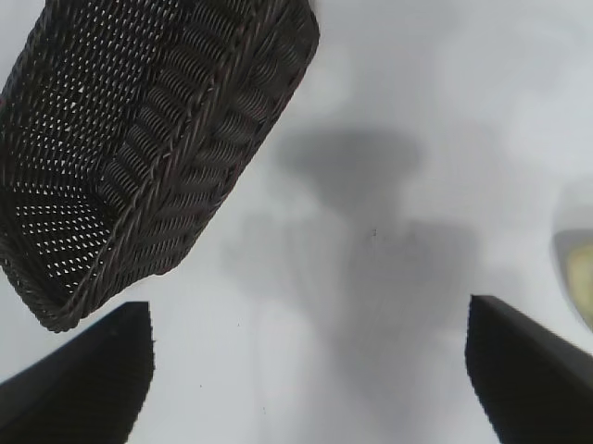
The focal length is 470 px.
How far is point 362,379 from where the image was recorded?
0.280 m

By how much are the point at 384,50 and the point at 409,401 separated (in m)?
0.214

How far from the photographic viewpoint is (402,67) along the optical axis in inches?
11.75

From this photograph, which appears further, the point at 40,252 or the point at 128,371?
the point at 40,252

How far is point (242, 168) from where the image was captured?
33.9 cm

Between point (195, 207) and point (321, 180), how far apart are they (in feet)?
0.285

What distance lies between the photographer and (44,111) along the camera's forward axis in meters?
0.356

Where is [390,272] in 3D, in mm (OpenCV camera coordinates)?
(54, 36, 282)

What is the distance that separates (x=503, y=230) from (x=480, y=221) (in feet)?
0.041

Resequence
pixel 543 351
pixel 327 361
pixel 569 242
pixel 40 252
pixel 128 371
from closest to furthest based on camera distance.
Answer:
pixel 543 351 → pixel 128 371 → pixel 569 242 → pixel 327 361 → pixel 40 252

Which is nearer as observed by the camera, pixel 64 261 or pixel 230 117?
pixel 230 117

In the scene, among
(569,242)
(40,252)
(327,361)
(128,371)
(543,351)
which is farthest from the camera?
(40,252)

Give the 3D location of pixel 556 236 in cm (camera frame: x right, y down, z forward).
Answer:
(12.9, 1.2, 24.1)

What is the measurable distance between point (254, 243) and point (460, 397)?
0.528 feet

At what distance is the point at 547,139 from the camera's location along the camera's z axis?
250mm

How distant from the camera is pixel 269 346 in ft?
1.028

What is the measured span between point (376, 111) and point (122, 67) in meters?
0.212

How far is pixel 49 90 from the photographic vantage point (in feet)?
1.160

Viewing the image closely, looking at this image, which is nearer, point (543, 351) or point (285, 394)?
point (543, 351)

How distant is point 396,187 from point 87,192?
0.256 meters

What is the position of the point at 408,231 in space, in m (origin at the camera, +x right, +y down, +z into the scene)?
(0.064, 0.012, 0.280)

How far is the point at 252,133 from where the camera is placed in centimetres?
31.8

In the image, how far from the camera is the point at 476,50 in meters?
0.277
